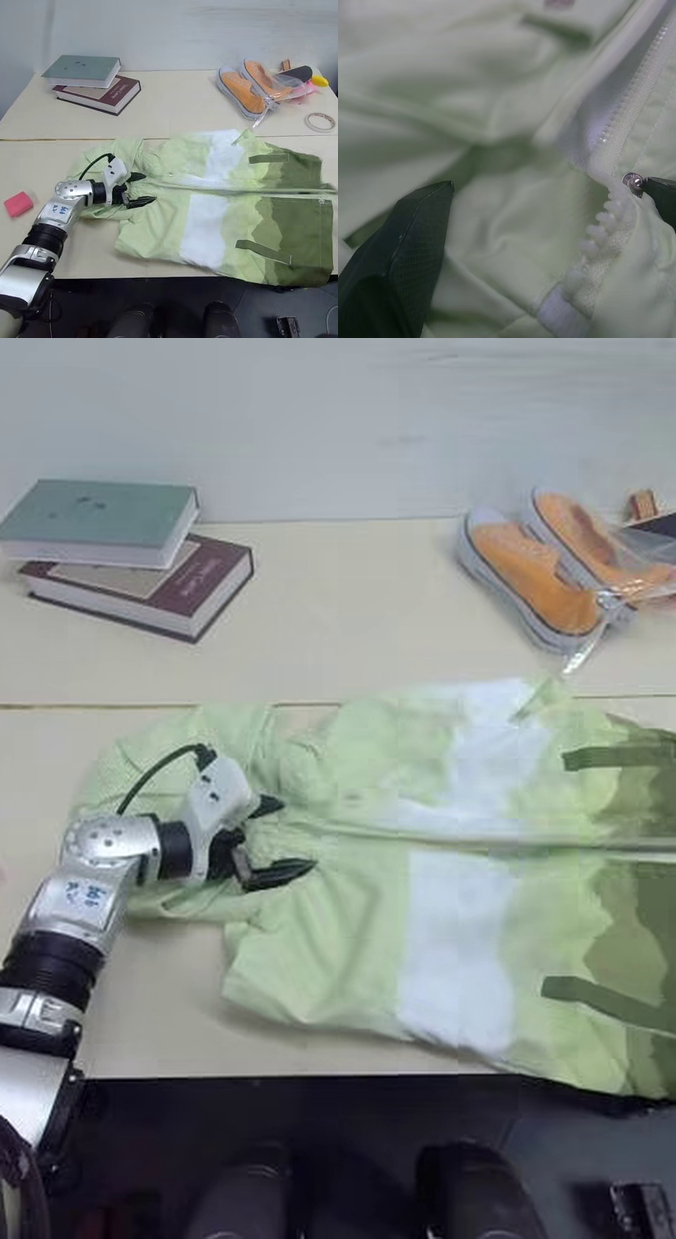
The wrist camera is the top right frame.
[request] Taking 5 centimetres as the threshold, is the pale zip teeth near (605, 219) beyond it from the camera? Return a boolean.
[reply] true
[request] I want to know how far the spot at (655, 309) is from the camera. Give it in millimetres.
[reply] 61 millimetres
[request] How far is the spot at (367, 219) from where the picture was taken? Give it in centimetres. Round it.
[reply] 9 centimetres
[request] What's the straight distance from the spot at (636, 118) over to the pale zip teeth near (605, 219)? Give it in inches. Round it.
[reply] 2 inches
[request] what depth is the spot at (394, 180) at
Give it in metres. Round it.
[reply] 0.09 metres
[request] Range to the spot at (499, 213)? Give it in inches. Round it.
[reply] 4 inches
